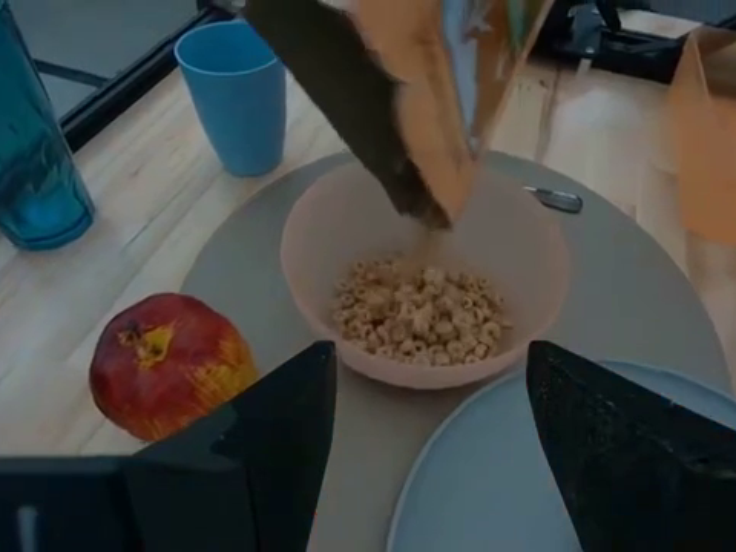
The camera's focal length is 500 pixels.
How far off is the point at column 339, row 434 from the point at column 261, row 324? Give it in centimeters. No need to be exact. 10 centimeters
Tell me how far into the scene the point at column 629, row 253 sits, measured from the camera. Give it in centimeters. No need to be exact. 39 centimeters
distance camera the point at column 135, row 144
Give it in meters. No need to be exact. 0.46 meters
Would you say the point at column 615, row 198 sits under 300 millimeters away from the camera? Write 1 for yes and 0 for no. 0
